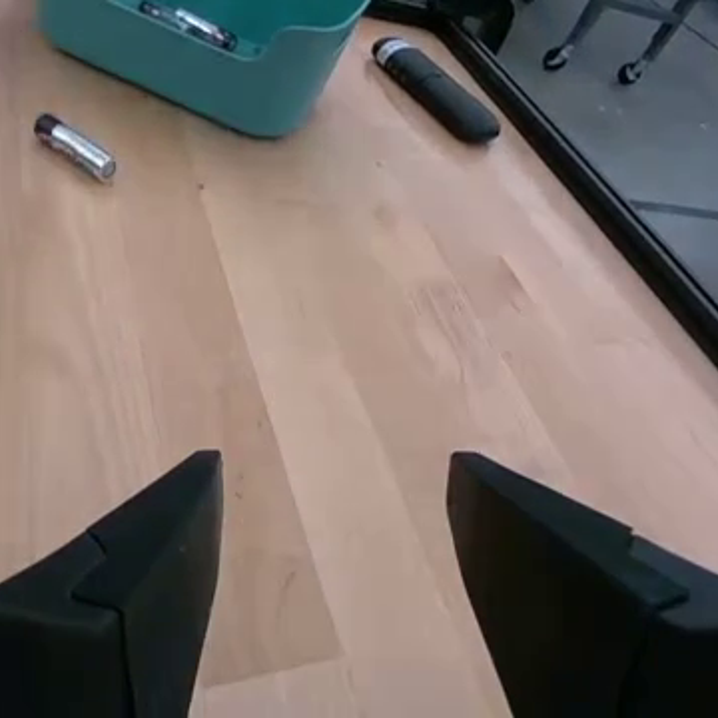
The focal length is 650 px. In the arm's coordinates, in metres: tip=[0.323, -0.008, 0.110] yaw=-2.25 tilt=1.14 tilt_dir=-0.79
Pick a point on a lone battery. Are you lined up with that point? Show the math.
Lone battery: pixel (70, 146)
Spot straight below the gripper: (219, 693)
Gap right in the picture ≈ -0.099 m
Gap up in the picture ≈ 0.250 m
Picture right, in the arm's axes = (cos(yaw), sin(yaw)) = (cos(-2.25), sin(-2.25)) = (-0.628, -0.778)
Picture up, in the arm's axes = (-sin(yaw), cos(yaw)) = (0.778, -0.628)
Move = gap right * picture right + gap up * picture up = -0.099 * (-0.628, -0.778) + 0.250 * (0.778, -0.628) = (0.257, -0.080) m
Goal = tip + move = (0.323, -0.008) + (0.257, -0.080) = (0.580, -0.088) m
Distance to move = sqrt(0.257^2 + (-0.080)^2) = 0.269 m
Lined up (within 0.02 m)? 0.269 >= 0.02, so no
